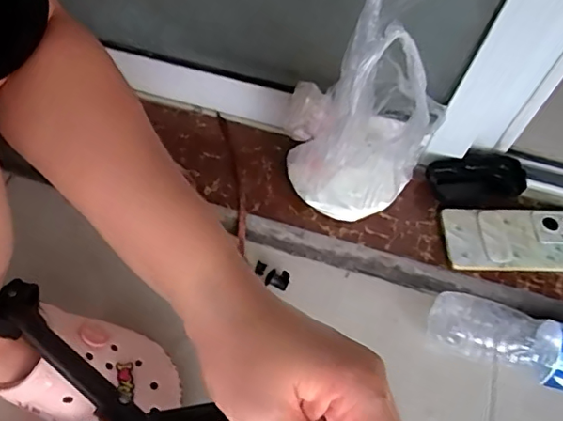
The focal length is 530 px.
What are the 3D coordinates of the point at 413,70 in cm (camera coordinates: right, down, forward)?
(10.4, -11.3, 44.6)

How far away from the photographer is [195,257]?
0.882 ft

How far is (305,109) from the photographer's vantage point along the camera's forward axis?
0.551m

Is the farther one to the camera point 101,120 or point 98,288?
point 98,288

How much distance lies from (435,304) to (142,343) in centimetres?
31.2

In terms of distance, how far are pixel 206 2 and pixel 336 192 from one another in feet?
0.795

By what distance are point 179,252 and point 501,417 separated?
417 millimetres

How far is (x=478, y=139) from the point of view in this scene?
2.059 feet

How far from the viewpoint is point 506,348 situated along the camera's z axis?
54.3cm

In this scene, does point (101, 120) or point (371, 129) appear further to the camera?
point (371, 129)

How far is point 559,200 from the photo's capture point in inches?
26.18

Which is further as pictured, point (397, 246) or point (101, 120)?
point (397, 246)

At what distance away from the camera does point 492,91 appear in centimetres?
57.3

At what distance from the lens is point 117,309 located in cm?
55.0

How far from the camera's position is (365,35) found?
442mm

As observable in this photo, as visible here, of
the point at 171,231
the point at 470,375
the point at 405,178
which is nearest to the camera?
the point at 171,231

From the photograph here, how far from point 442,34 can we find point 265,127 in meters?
0.231

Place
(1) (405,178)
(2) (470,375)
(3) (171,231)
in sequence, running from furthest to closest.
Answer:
(1) (405,178) > (2) (470,375) > (3) (171,231)

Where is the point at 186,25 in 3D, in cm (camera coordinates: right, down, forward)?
(-10.7, -20.5, 59.2)

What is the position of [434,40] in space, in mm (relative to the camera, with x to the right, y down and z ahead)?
(149, -167, 548)

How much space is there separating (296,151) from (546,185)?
1.016 ft

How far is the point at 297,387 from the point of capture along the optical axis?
0.226m

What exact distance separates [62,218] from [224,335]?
395mm
